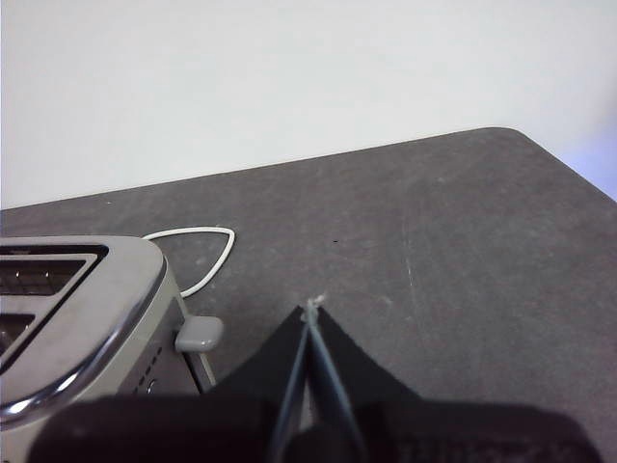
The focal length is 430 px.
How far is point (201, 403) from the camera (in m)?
0.06
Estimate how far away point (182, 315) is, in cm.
30.9
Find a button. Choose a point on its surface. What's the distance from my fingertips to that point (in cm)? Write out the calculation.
Where the fingertips would meet: at (315, 314), depth ≈ 13.4 cm
Button: at (199, 334), depth ≈ 29.5 cm
Ahead = object depth − fingertip depth = 29.5 − 13.4 = 16.1 cm
Right of the fingertips ≈ -7.9 cm
Down from the fingertips ≈ 4.5 cm
Distance = √(ahead² + right² + down²) = √(16.1² + (-7.9)² + 4.5²) = 18.5 cm
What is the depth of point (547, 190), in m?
0.61
